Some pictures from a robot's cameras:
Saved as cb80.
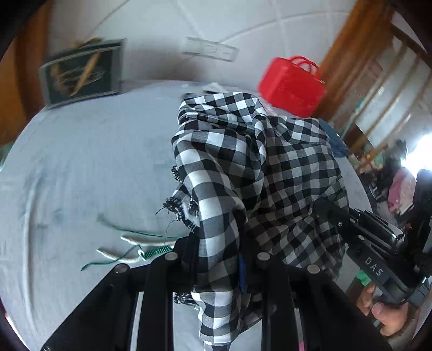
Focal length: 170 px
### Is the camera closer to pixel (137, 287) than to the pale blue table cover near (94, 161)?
yes

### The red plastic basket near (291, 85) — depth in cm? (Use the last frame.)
58.8

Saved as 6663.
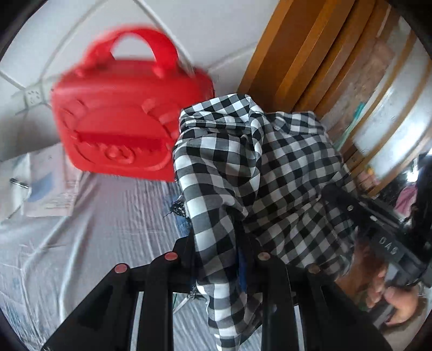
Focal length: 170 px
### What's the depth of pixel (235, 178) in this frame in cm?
12.3

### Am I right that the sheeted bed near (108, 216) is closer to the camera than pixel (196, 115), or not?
no

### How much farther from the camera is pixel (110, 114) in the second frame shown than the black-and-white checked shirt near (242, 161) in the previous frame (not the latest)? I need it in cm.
7.8

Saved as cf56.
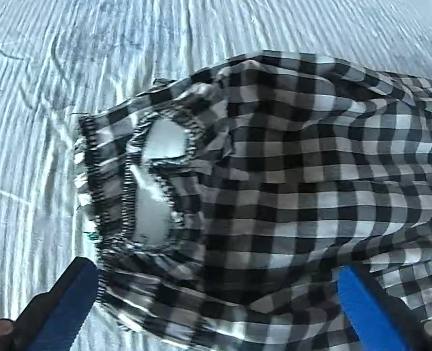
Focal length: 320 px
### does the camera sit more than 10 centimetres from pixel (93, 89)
yes

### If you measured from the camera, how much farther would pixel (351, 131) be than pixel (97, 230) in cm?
5.7

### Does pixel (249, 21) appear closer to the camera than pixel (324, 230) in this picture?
no

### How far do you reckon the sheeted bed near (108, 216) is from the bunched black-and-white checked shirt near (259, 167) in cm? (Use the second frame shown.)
31.5

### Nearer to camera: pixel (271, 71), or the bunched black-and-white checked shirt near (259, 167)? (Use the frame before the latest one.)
bunched black-and-white checked shirt near (259, 167)

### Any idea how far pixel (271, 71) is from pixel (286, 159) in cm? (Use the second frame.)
46.4

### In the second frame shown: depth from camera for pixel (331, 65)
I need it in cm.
41.3

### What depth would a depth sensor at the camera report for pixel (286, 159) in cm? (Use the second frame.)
14.1

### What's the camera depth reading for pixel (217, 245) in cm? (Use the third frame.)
18.3

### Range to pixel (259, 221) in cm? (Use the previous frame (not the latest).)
13.6

